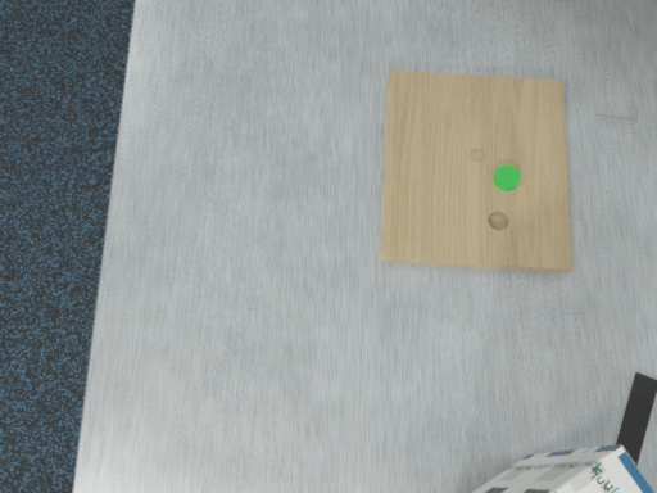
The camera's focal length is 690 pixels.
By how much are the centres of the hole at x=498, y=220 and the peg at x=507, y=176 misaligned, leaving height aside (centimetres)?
4.1

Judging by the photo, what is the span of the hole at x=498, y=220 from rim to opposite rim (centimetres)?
1.8

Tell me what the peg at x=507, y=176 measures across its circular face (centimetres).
2.3

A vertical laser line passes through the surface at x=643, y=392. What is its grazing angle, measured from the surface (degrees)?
90

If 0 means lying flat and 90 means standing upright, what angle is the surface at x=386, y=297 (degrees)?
0

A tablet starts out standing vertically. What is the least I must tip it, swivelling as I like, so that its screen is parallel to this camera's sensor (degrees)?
71

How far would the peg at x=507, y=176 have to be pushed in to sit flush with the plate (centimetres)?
0.7

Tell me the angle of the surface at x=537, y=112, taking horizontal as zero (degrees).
0

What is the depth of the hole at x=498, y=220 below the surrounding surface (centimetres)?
0.9

